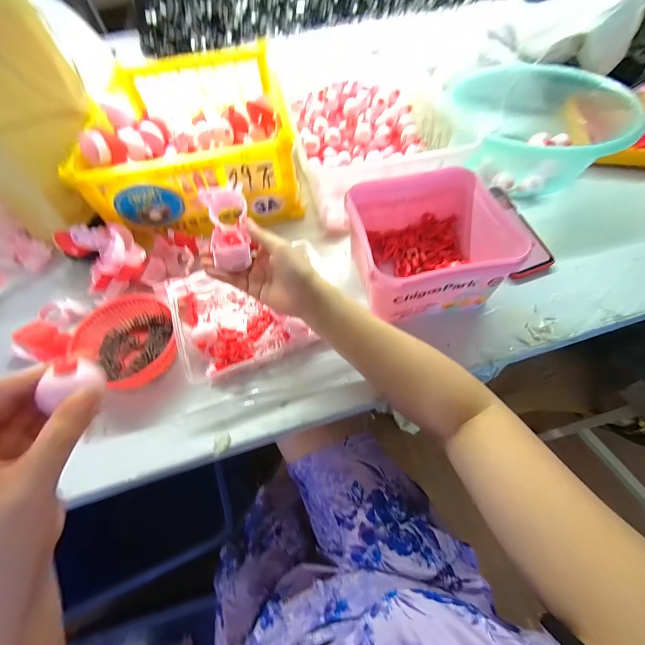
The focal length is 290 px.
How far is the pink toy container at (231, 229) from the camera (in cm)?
34.9
